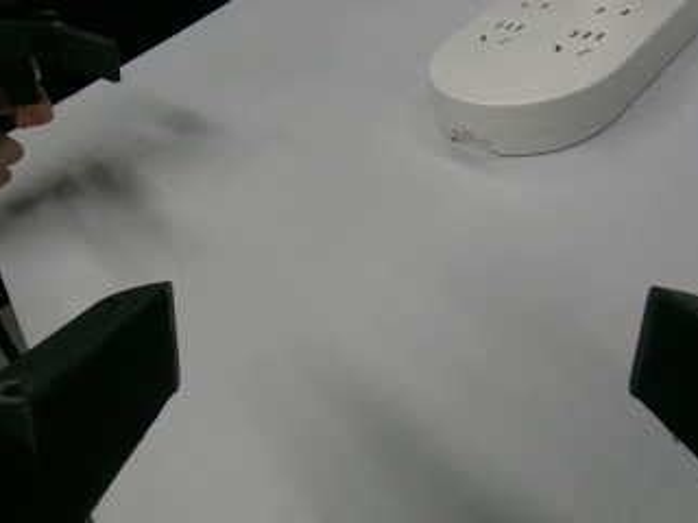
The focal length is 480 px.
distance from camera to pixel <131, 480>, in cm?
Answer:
18.5 cm
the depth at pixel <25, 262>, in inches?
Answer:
12.5 in
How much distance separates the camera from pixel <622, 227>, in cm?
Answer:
18.8 cm
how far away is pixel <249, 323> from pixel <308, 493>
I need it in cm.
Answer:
8.3 cm
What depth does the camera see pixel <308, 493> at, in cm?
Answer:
16.0 cm
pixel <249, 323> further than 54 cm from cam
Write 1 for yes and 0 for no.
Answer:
0
